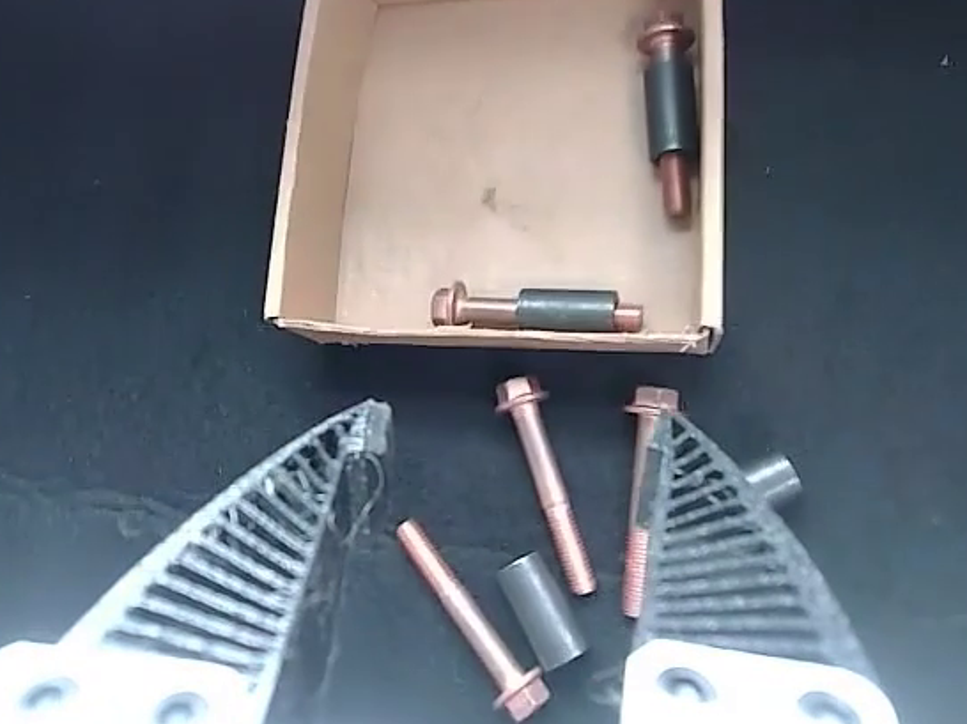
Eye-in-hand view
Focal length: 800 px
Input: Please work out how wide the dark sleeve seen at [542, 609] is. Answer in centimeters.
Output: 1.8
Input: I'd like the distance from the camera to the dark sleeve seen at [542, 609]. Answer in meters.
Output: 0.266
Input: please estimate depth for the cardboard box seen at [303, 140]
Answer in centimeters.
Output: 30.2
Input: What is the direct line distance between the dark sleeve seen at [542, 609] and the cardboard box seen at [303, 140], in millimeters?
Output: 186
